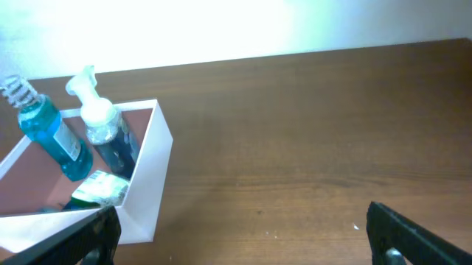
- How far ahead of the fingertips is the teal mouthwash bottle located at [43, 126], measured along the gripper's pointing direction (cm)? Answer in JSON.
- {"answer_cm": 22}
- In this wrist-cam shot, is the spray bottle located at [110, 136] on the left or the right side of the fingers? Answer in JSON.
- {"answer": "left"}
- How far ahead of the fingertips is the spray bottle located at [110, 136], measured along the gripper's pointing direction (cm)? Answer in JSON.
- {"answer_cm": 22}
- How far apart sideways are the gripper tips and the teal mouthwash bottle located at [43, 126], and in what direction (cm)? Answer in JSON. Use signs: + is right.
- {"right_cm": -26}
